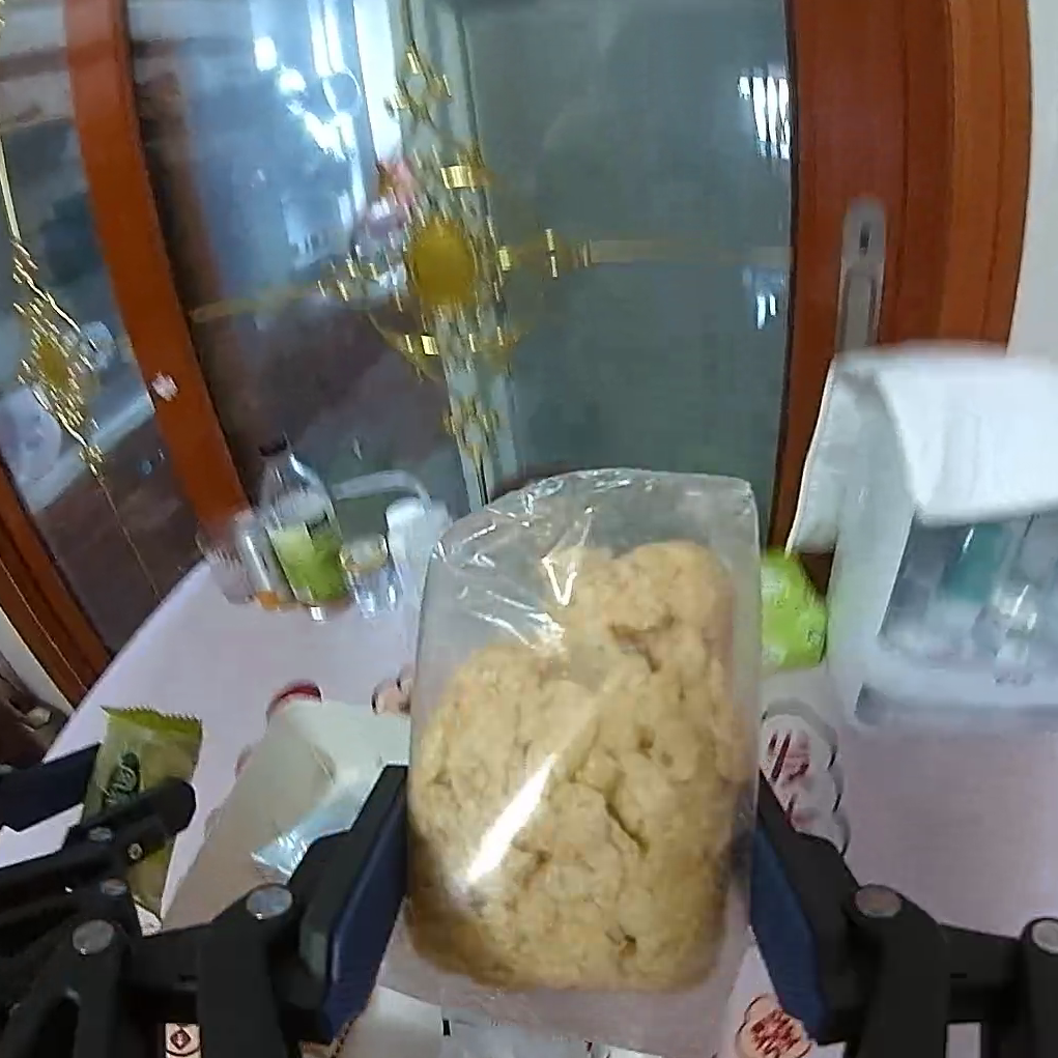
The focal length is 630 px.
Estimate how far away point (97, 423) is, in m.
0.696
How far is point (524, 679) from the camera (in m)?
0.107
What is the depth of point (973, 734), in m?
0.459
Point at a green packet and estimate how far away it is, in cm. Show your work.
Pixel: (790, 606)
Edges: (793, 557), (795, 668)
Span in the image = sqrt((795 - 793)^2 + (668 - 557)^2) = 111 px
Real span: about 9.8 cm
Depth = focal length * real span / span in the image = 630 * 9.8 / 111 = 55.6 cm
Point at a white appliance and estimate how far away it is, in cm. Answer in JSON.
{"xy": [1003, 513], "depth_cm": 29.6}
